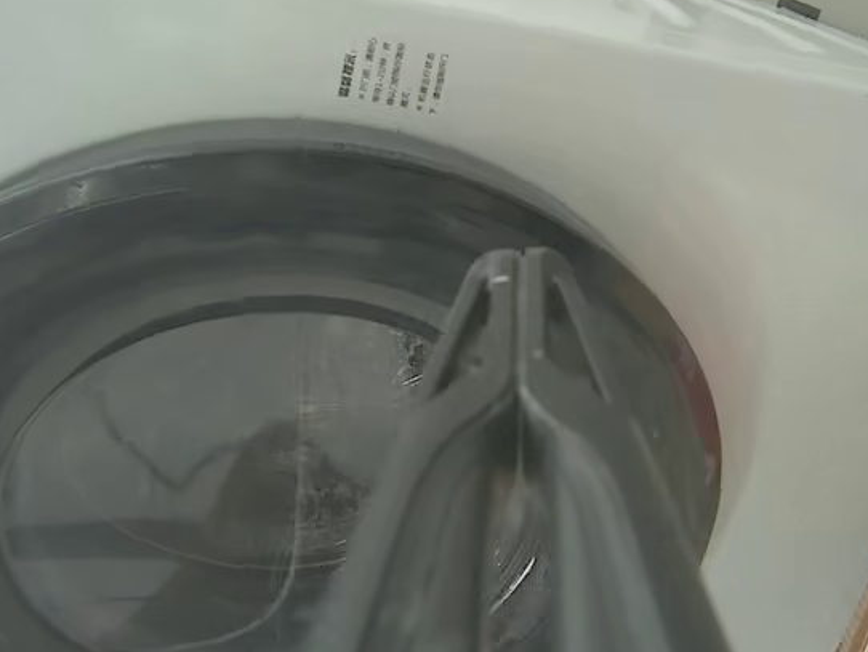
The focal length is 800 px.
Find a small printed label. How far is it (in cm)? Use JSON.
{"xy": [391, 76], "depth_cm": 37.1}
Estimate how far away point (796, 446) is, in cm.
53.6
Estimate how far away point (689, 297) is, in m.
0.463
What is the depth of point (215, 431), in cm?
46.8
